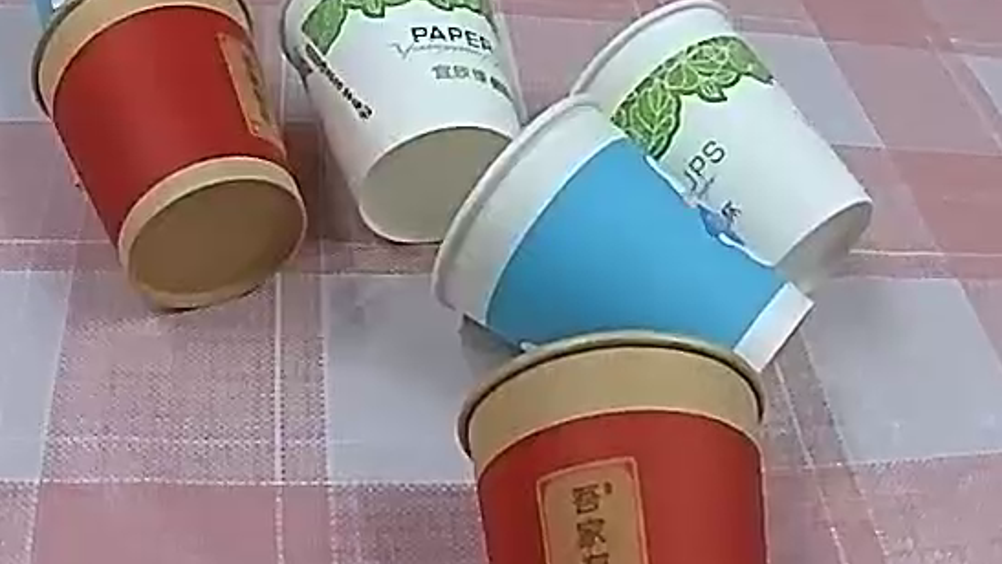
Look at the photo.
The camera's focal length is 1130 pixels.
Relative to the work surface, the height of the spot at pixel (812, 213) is 5cm.
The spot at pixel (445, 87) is 5cm above the work surface.
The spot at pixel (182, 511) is 0cm above the work surface.
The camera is 24cm above the work surface.
